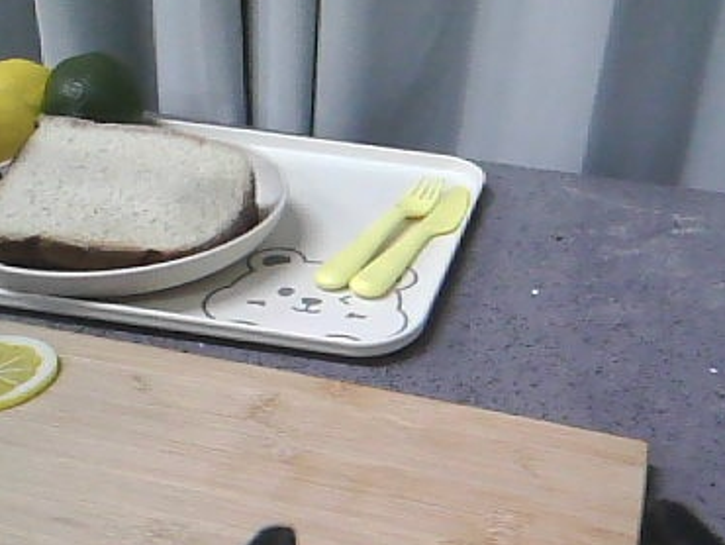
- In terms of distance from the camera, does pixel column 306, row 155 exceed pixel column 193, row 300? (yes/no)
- Yes
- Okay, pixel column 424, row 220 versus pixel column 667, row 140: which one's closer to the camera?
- Pixel column 424, row 220
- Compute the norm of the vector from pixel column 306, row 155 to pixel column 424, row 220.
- 13.7 cm
